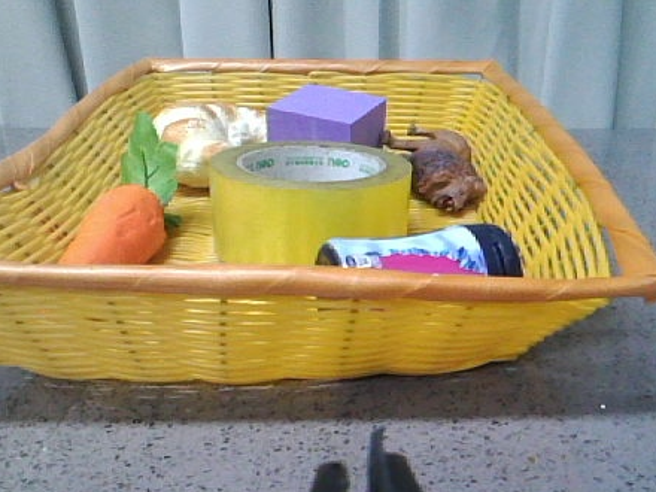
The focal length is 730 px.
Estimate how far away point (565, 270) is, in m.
0.307
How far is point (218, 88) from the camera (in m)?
0.575
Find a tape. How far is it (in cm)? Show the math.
Position in the image: (307, 200)
Edge pixels: (210, 203), (410, 203)
Size in the image = 410 - 210 = 200 px
Real size ≈ 10.6 cm
Depth = focal length × real size / size in the image = 730 × 10.6 / 200 = 38.7 cm
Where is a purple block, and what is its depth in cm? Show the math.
Position in the image: (325, 114)
Edge pixels: (267, 111), (386, 118)
Size in the image = √((386 - 267)² + (118 - 111)²) = 119 px
Real size ≈ 8.0 cm
Depth = focal length × real size / size in the image = 730 × 8.0 / 119 = 49.1 cm
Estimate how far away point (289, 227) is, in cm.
36.4
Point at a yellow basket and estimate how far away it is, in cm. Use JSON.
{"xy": [266, 327], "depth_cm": 26.1}
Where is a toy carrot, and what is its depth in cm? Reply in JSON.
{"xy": [117, 225], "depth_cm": 36.9}
